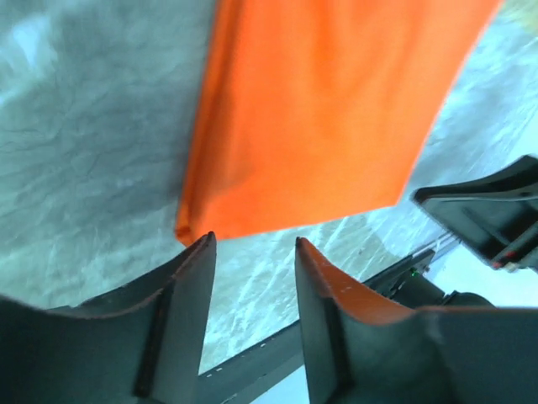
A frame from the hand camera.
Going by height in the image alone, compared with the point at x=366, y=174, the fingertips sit lower.
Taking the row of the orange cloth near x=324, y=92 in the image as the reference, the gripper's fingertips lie below it.
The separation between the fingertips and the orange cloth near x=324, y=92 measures 9.1 centimeters.
